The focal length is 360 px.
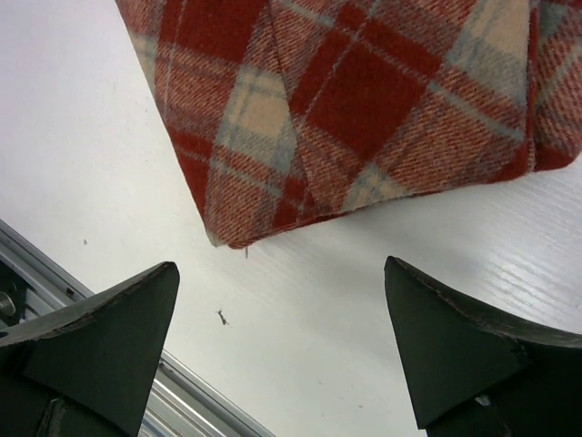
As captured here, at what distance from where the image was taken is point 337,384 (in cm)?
23.9

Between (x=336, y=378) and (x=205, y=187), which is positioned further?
(x=336, y=378)

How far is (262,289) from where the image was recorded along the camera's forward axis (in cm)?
24.3

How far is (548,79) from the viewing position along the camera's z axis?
0.136 meters

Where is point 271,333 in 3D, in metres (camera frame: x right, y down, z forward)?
(-0.015, 0.078, 0.251)

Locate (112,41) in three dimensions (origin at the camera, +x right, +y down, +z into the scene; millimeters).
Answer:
(-121, -121, 239)

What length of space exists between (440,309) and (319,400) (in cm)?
18.8

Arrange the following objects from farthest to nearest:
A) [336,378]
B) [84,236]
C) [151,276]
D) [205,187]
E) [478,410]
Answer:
[84,236] > [336,378] > [205,187] > [151,276] > [478,410]

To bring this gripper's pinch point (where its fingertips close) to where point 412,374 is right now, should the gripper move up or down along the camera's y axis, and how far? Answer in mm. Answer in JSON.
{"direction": "down", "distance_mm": 31}

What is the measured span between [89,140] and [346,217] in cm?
21.0

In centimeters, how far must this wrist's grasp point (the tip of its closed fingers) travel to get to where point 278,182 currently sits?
4.3

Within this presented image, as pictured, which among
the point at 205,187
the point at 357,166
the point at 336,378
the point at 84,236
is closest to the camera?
the point at 357,166

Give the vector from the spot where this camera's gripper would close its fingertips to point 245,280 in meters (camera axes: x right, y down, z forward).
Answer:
(-0.027, 0.022, 0.098)

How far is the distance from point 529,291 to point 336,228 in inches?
3.96

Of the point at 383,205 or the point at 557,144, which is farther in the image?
the point at 383,205

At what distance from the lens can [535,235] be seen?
164mm

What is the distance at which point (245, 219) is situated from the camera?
184mm

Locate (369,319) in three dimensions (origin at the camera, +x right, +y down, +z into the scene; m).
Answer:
(0.046, 0.058, 0.214)

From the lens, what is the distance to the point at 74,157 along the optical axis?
288 mm

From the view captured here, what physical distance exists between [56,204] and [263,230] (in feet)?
0.776

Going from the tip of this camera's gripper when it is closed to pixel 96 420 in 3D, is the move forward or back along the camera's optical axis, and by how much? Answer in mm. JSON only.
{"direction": "back", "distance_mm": 62}

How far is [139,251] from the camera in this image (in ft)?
0.939

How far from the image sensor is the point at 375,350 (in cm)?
21.9

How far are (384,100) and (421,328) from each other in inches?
3.68

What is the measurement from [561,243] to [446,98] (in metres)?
0.086

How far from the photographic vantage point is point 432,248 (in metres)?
0.186

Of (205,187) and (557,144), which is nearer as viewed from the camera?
(557,144)
